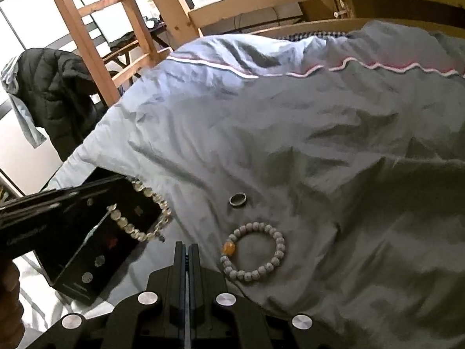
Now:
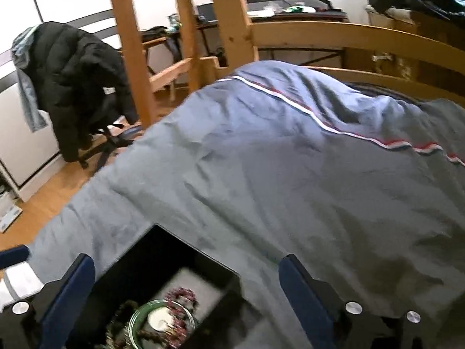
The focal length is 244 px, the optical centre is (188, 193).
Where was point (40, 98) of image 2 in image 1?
[35, 116]
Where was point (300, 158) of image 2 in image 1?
[217, 103]
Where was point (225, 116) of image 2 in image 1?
[157, 88]
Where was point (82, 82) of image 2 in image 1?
[69, 95]
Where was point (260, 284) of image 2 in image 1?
[172, 194]
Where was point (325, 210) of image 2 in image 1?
[226, 132]
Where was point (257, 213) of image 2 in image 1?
[170, 146]
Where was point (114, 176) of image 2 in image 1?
[82, 150]
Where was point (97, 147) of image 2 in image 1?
hidden
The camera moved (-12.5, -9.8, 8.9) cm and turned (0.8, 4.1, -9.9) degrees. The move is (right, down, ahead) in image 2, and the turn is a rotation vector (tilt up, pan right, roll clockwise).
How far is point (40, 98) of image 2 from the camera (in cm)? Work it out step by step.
In image 1: (35, 116)
Lens distortion: too large to triangulate
Depth ≈ 110.9 cm
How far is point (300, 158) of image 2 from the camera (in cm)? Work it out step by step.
In image 1: (217, 103)
Lens distortion: too large to triangulate
Depth ≈ 35.3 cm
